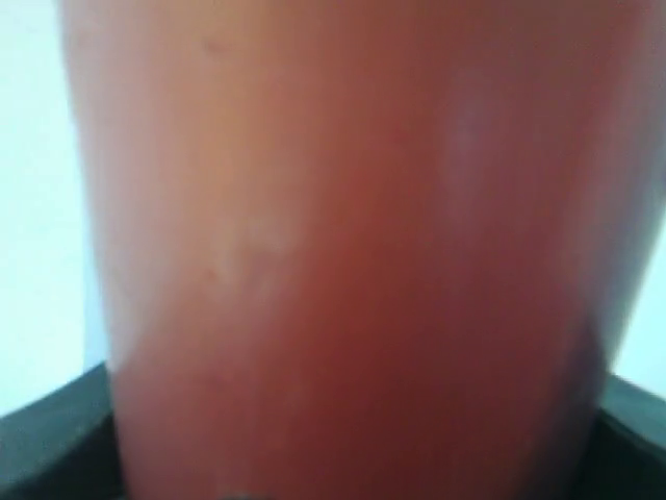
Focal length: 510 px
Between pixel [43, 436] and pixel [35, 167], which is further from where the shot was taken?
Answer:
pixel [35, 167]
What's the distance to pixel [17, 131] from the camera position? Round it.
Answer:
33 centimeters
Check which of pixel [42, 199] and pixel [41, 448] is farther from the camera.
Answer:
pixel [42, 199]
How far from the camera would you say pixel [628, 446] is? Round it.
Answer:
7 centimeters
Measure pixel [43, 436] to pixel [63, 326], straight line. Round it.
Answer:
36 centimeters
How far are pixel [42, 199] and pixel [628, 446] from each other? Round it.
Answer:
37 centimeters
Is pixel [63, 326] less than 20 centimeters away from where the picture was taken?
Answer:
no
